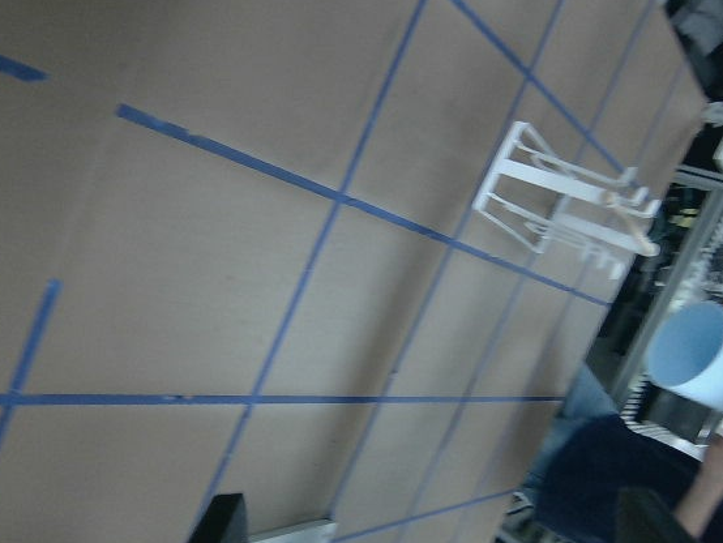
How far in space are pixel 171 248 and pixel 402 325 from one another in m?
0.374

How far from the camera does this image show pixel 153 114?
0.474 metres

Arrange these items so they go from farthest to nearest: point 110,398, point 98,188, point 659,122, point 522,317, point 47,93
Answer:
point 659,122, point 522,317, point 110,398, point 98,188, point 47,93

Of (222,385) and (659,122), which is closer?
(222,385)

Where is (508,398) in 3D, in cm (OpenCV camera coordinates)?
(28.4, 24.7, 115.8)

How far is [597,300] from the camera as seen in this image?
4.273 feet

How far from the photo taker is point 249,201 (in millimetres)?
567

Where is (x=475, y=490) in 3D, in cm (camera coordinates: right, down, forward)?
(23.1, 44.3, 120.9)

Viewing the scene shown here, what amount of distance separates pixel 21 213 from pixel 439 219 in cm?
49.0

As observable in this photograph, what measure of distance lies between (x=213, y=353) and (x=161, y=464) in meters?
0.125

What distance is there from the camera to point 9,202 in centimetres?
42.6

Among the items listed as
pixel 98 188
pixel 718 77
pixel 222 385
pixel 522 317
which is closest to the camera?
pixel 98 188

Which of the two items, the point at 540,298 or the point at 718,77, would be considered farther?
the point at 718,77

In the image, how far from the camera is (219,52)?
49.3 cm

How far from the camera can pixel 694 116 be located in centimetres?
130.3

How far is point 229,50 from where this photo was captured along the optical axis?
498mm

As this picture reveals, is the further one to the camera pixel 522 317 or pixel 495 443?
pixel 495 443

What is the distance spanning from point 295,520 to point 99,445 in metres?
0.343

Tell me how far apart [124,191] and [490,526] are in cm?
117.9

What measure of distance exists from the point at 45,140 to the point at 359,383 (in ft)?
1.601

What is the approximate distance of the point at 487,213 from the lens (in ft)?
2.799

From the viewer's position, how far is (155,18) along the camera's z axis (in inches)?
17.68

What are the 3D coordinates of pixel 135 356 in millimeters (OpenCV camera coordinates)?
(-200, 76, 540)
